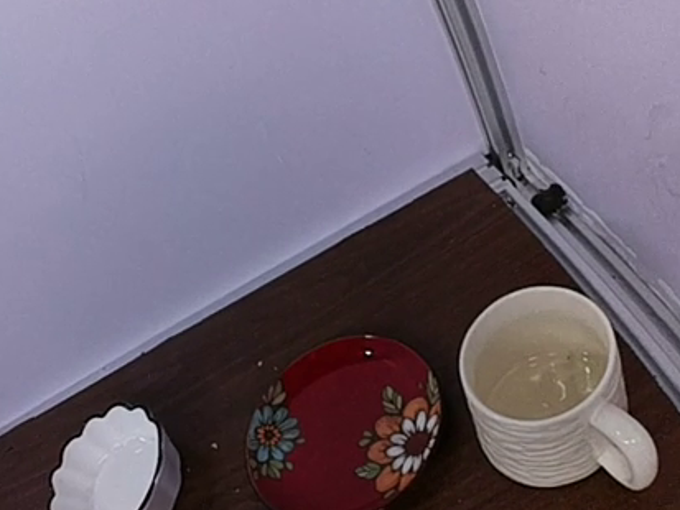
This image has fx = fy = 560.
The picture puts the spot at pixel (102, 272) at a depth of 54.7 cm.
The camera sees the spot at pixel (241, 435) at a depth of 45.0 cm.
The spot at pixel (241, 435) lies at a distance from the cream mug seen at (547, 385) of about 25.4 cm.
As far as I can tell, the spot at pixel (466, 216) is 51.8 cm from the camera.
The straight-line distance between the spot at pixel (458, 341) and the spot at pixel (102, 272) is 36.4 cm.
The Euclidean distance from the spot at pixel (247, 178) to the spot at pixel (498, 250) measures 24.4 cm.
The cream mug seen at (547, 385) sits 33.9 cm from the camera.
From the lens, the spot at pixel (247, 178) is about 53.3 cm away.
